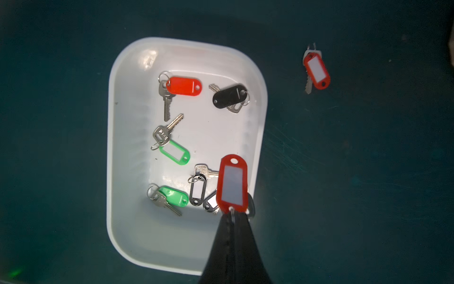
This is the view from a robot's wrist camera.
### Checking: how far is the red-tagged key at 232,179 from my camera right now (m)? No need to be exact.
~0.11 meters.

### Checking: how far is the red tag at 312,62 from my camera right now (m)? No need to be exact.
~0.21 meters.

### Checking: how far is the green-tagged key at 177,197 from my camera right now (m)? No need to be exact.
~0.24 meters.

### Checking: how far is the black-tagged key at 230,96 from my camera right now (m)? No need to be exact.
~0.21 meters.

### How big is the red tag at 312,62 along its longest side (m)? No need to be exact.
~0.05 meters.

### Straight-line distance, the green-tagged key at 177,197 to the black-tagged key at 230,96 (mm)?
~161 millimeters.

